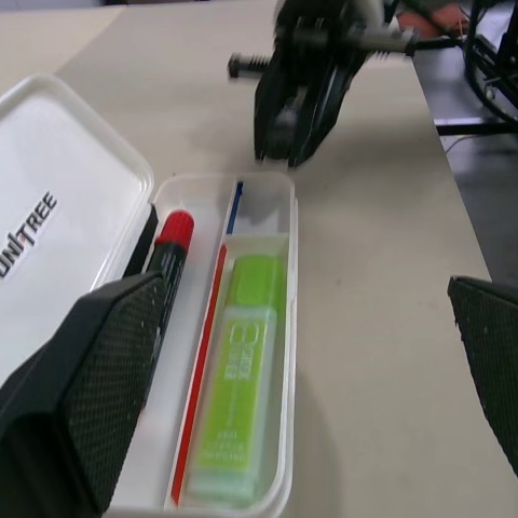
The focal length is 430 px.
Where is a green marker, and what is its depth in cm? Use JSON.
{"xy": [223, 469], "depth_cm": 15.3}
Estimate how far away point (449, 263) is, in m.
0.230
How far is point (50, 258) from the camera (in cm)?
19.4
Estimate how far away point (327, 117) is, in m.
0.208
